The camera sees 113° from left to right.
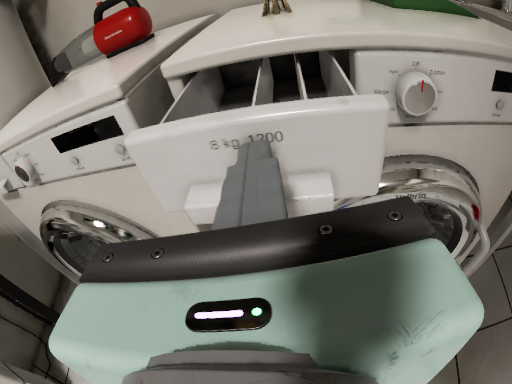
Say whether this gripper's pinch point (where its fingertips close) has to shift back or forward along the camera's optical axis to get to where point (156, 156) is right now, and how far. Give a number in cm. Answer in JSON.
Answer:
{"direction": "forward", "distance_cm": 1.9}

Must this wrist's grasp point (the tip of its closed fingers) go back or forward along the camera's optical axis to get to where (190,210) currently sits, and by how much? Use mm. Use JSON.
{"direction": "forward", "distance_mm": 26}

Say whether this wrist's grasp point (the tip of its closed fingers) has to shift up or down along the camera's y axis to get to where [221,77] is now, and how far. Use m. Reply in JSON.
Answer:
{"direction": "up", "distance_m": 0.171}

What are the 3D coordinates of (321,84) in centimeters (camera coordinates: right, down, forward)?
(10.3, -17.0, 37.6)

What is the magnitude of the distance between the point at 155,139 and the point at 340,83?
0.604 feet

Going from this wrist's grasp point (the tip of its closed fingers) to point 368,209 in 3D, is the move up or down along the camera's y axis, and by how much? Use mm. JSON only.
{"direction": "down", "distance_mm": 31}

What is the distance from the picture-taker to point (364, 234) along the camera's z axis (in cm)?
6.3

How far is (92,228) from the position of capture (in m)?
0.424

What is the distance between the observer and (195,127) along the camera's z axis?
0.182 m

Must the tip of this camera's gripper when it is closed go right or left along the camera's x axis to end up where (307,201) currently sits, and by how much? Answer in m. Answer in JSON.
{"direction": "right", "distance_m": 0.038}

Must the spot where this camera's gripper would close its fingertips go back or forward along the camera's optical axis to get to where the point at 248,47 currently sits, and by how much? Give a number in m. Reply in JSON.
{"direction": "forward", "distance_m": 0.060}

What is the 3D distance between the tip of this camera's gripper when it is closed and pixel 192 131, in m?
0.052

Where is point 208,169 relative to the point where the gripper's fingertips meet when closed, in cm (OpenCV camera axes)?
(-4.0, 0.7, 2.6)

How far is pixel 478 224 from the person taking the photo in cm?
36.2

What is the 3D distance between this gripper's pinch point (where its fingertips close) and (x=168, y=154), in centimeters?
7.4

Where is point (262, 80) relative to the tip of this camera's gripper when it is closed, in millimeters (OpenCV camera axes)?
(6, -100, 88)

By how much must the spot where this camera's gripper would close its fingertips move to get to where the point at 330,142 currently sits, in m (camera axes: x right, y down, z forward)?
(0.054, -0.011, -0.002)

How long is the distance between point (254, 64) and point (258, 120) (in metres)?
0.276

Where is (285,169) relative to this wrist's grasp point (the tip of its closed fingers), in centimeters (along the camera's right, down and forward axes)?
(2.3, 0.8, 2.0)

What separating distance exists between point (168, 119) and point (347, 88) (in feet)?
0.552
